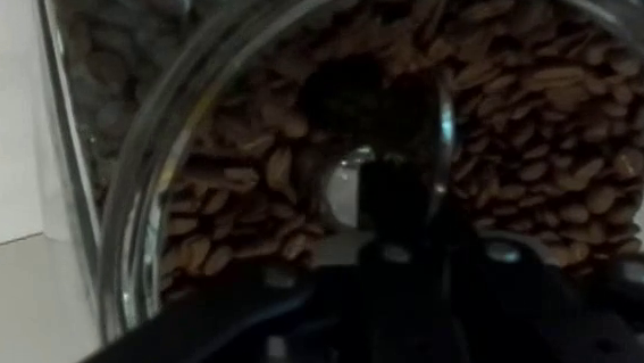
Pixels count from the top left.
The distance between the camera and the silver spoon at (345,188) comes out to 17.9cm.
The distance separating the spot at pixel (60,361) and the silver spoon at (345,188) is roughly 21.6cm.
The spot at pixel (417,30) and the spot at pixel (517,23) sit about 2.1cm from each other.
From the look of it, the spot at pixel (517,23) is 17.7cm from the camera.
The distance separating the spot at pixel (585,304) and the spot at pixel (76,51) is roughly 10.6cm.
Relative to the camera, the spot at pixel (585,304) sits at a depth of 11.3cm.
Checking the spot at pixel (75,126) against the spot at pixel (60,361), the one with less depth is the spot at pixel (75,126).
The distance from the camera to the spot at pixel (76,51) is 16.3cm.
